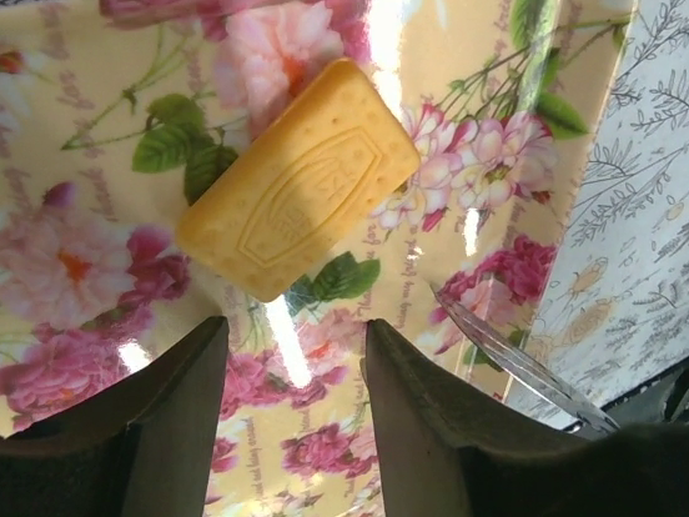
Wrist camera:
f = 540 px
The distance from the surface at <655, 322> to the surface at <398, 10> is 27.1 centimeters.
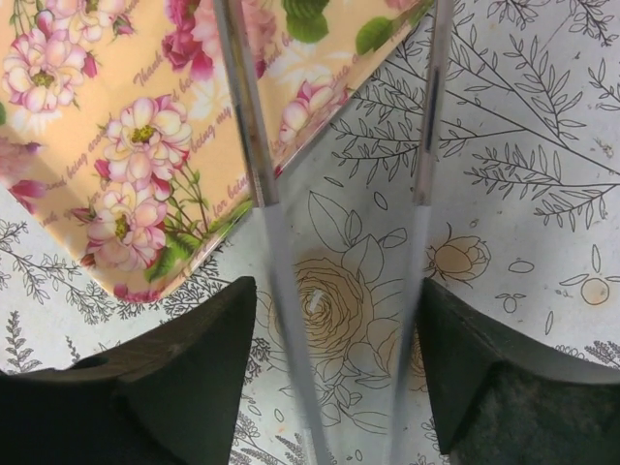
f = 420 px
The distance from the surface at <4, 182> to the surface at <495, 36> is 19.0 centimeters.
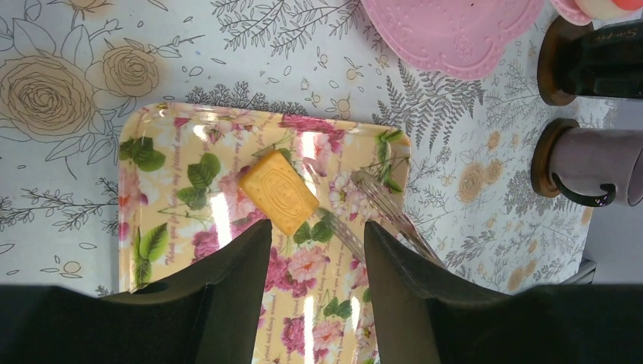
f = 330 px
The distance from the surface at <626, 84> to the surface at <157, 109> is 42.1 centimeters.
